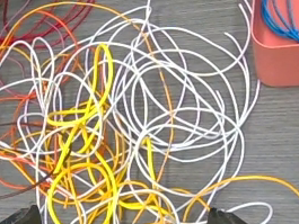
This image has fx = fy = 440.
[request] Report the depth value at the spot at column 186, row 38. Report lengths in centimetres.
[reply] The camera is 37.6 cm from the spot at column 186, row 38.
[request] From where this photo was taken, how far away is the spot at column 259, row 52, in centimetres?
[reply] 29.9 cm or so.
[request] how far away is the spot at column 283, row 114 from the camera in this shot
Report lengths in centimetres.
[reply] It's 32.9 cm away.
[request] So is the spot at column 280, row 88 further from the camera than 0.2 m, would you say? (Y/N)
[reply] Y
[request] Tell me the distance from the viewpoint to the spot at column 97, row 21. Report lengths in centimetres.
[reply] The camera is 40.9 cm from the spot at column 97, row 21.
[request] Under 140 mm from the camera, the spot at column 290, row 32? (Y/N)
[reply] N
